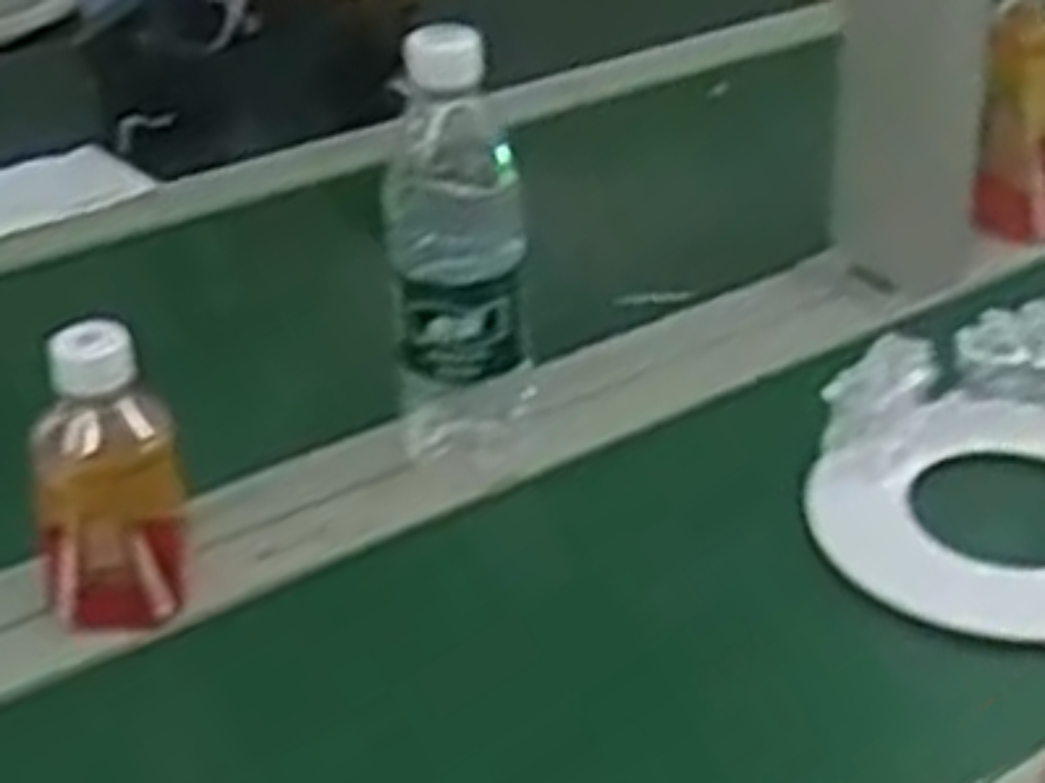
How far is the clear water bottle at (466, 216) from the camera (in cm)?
87.9
